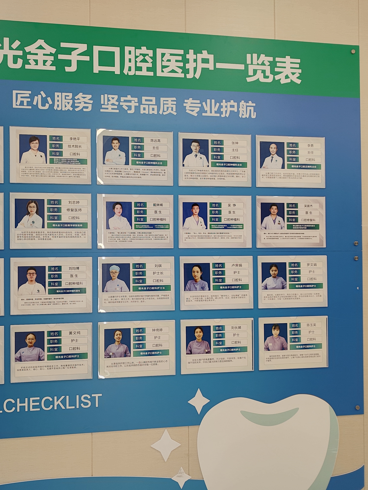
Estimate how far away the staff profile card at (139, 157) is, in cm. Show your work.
Edges: (96, 156), (172, 156)
True size ≈ 30.2 cm
Size in pixels = 172 - 96 = 76 px
Focal length ≈ 450 px
Distance from the camera = focal length * true size / size in pixels = 450 * 30.2 / 76 = 178.8 cm
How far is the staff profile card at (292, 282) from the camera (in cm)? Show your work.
Edges: (258, 282), (327, 282)
True size ≈ 29.1 cm
Size in pixels = 327 - 258 = 69 px
Distance from the camera = focal length * true size / size in pixels = 450 * 29.1 / 69 = 189.8 cm
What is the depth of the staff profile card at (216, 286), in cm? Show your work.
Edges: (179, 282), (252, 282)
True size ≈ 29.5 cm
Size in pixels = 252 - 179 = 73 px
Distance from the camera = focal length * true size / size in pixels = 450 * 29.5 / 73 = 181.8 cm
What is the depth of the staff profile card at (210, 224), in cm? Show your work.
Edges: (178, 221), (251, 221)
True size ≈ 29.5 cm
Size in pixels = 251 - 178 = 73 px
Distance from the camera = focal length * true size / size in pixels = 450 * 29.5 / 73 = 181.8 cm
